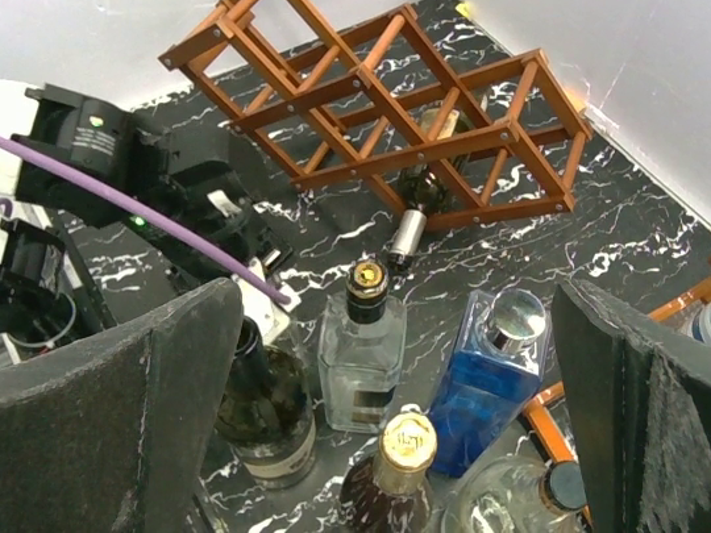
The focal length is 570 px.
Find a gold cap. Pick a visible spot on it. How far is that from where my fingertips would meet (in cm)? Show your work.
Where the fingertips would meet: at (397, 290), depth ≈ 14.9 cm
Gold cap: at (408, 440), depth ≈ 28.0 cm
Forward = object depth - fingertip depth = 28.0 - 14.9 = 13.1 cm
Right of the fingertips ≈ -0.1 cm
Down from the fingertips ≈ 8.9 cm
Straight-line distance = √(forward² + right² + down²) = √(13.1² + (-0.1)² + 8.9²) = 15.8 cm
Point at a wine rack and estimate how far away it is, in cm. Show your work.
Pixel: (308, 92)
Edge pixels: (349, 181), (409, 5)
Size in the image = √((409 - 349)² + (181 - 5)²) = 186 px
Actual size ≈ 20.9 cm
Depth = focal length · actual size / size in the image = 570 · 20.9 / 186 = 64.0 cm
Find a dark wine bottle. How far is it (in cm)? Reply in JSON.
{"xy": [265, 413], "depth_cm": 40.0}
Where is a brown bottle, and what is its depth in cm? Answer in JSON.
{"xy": [386, 487], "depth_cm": 30.8}
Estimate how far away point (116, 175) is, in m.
0.40
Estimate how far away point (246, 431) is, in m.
0.40
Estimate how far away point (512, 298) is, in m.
0.35
